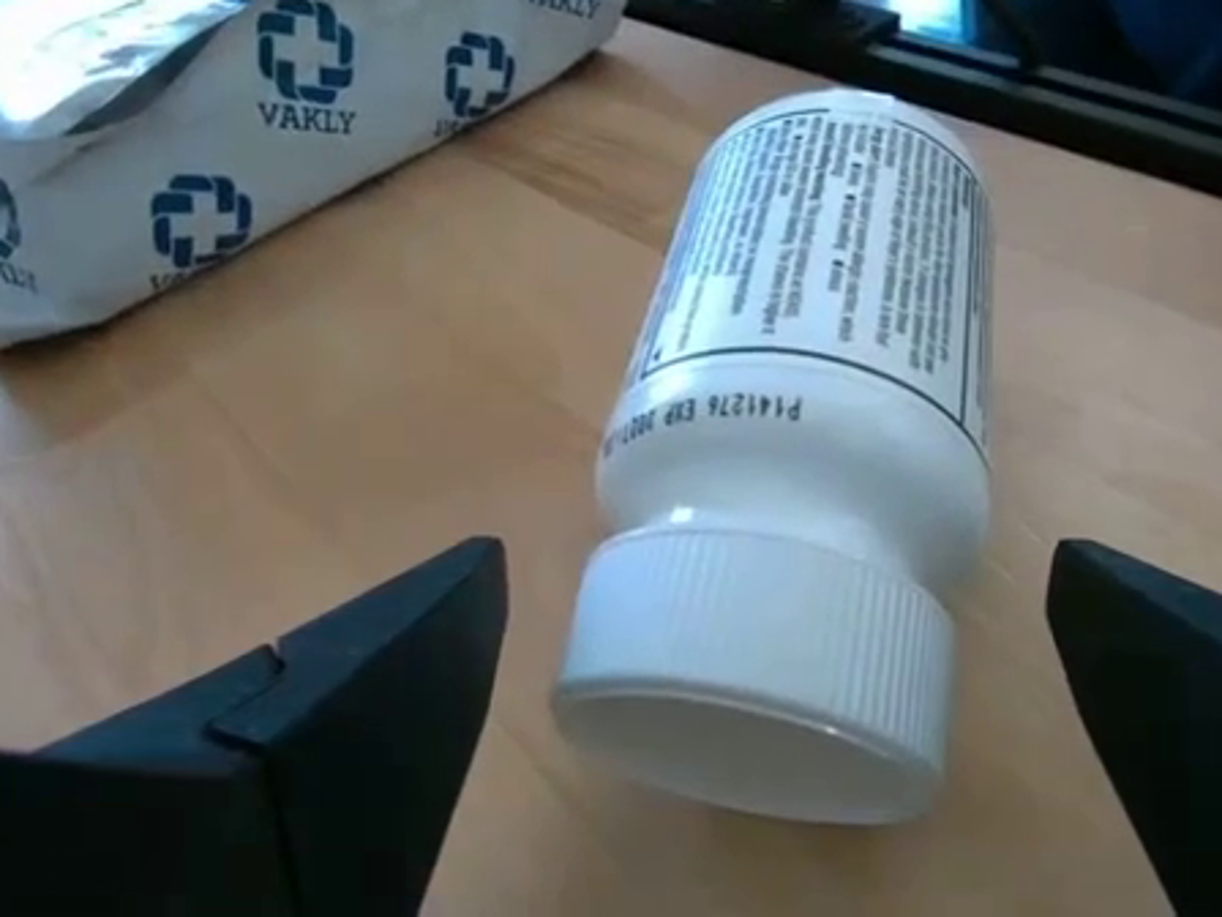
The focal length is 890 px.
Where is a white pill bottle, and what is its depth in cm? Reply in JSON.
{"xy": [808, 454], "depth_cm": 9.5}
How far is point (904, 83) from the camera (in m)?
0.252
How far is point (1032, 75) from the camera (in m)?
0.242
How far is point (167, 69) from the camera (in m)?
0.190
